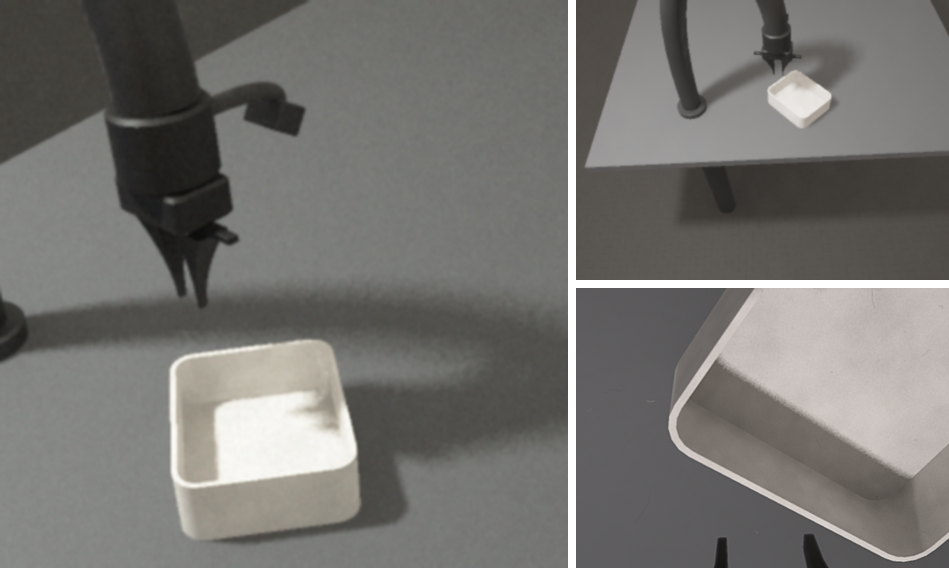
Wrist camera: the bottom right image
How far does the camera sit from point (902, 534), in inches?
10.2 inches

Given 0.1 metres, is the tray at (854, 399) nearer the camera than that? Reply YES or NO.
NO

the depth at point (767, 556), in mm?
304 millimetres

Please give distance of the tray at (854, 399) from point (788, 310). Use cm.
6.2 centimetres

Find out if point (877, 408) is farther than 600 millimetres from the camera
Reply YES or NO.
NO

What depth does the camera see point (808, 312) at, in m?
0.219 metres

